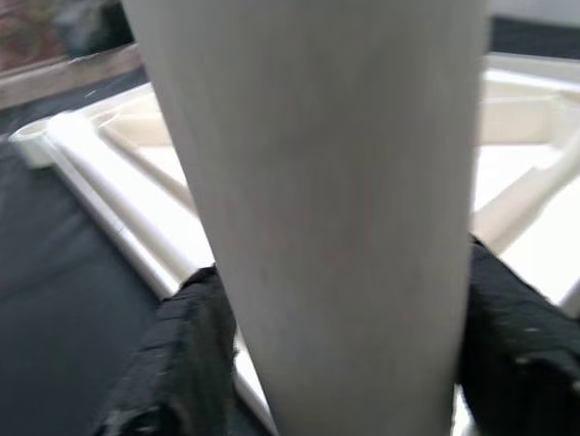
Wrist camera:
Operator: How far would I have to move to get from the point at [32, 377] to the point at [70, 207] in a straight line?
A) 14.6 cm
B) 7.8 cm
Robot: A) 14.6 cm
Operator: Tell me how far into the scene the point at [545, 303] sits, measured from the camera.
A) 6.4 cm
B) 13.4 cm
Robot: A) 6.4 cm
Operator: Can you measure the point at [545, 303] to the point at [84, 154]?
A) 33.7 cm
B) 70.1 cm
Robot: A) 33.7 cm
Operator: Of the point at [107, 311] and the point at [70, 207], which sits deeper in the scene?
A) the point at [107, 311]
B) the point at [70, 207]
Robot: B) the point at [70, 207]
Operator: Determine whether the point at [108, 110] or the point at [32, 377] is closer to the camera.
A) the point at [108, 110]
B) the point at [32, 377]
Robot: B) the point at [32, 377]
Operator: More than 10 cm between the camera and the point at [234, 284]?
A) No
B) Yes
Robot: A) No
